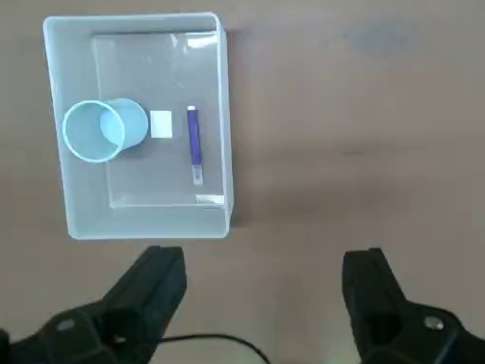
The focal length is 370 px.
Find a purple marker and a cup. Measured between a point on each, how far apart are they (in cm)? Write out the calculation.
Purple marker: at (192, 112), depth ≈ 61.6 cm
Cup: at (98, 128), depth ≈ 61.5 cm
Gap across the image ≈ 16.0 cm
Depth gap = 61.6 - 61.5 = 0.1 cm
Total distance = √(gap across the image² + depth gap²) = √(16.0² + 0.1²) = 16.0 cm
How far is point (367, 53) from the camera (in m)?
0.602
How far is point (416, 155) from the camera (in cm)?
63.0
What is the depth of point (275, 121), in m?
0.622
